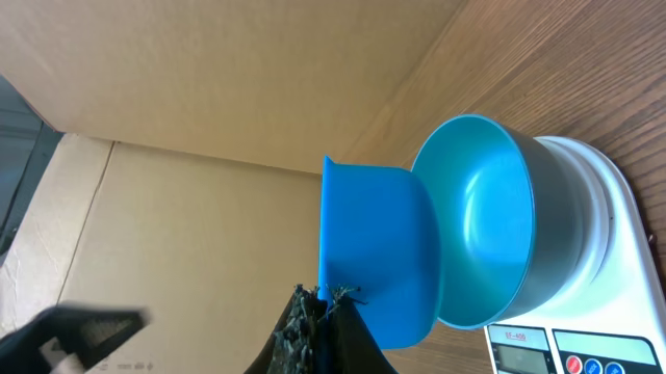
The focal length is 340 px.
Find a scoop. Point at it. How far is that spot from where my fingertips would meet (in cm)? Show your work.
Where the fingertips would meet: pixel (329, 309), depth ≈ 9.5 cm
Scoop: pixel (375, 260), depth ≈ 9.9 cm
Ahead = object depth - fingertip depth = 9.9 - 9.5 = 0.4 cm
Right of the fingertips ≈ 1.3 cm
Down from the fingertips ≈ -1.3 cm
Total distance = √(ahead² + right² + down²) = √(0.4² + 1.3² + (-1.3)²) = 1.9 cm
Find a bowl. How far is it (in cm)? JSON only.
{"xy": [489, 229], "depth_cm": 31.4}
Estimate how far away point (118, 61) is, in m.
0.592
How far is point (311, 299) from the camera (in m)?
0.082
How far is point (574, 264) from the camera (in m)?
0.223
